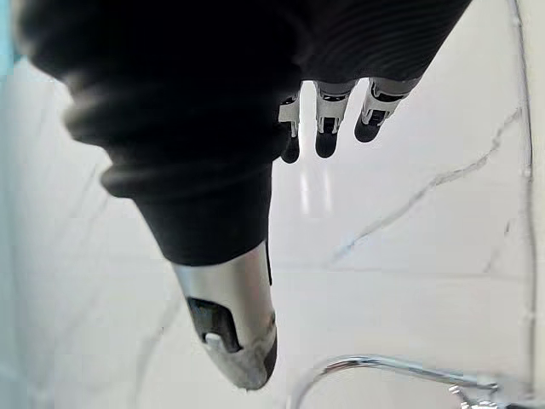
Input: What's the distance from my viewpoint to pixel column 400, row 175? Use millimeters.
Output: 432 millimeters
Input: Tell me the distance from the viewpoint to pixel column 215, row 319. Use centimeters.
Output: 6.7 centimeters
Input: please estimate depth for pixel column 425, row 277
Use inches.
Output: 15.8 inches
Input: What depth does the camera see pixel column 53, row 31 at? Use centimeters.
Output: 4.1 centimeters
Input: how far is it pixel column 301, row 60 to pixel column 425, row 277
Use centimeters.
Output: 43.5 centimeters
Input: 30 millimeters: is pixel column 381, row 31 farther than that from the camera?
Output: yep
